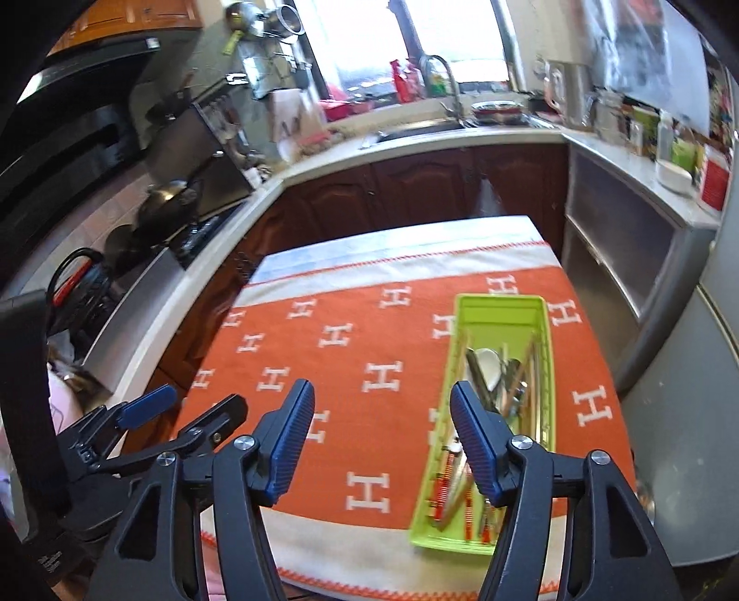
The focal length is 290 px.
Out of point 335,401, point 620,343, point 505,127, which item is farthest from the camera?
point 505,127

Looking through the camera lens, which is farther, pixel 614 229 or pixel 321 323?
pixel 614 229

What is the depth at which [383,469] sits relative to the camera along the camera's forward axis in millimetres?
281

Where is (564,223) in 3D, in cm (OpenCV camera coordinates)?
(77.2, -39.8, 97.0)

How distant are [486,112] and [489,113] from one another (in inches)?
0.73

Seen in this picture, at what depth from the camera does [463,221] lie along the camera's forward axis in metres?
0.590

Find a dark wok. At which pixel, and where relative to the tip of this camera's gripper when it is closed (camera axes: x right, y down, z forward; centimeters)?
[169,204], offset (-63.5, -37.4, 48.6)

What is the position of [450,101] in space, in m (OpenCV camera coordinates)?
(0.336, -1.069, 1.072)

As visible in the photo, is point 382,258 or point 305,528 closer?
point 305,528

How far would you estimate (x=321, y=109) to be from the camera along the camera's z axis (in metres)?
1.209

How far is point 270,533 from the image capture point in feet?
0.794

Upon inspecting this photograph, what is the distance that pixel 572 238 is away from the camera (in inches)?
35.91

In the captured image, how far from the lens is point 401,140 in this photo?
2.987ft

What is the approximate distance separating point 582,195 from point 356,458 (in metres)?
1.035

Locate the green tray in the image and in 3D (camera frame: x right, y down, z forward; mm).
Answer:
[504,308], at (164, -13, 356)

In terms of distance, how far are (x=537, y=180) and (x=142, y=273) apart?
4.159ft

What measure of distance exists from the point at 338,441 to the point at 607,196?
92.3 centimetres

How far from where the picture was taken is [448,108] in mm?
1066

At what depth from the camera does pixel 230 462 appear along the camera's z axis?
6.8cm
